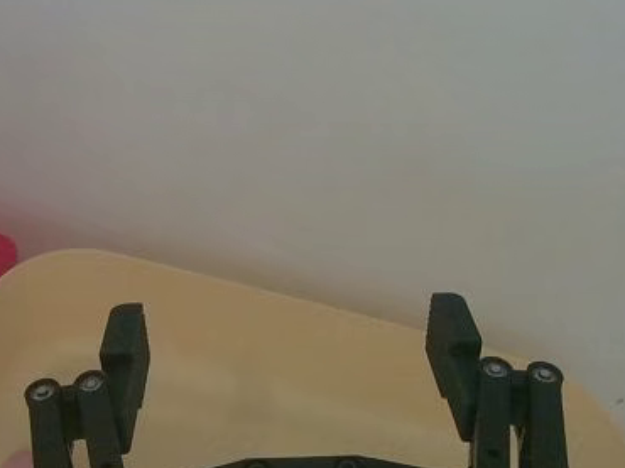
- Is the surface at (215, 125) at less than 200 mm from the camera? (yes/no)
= no
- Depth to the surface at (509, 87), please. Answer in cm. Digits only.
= 31.9
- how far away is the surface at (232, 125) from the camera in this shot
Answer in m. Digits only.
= 0.350
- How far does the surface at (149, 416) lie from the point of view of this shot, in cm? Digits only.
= 38.8
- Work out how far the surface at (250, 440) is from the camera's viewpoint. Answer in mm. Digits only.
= 395
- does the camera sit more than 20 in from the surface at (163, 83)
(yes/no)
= no
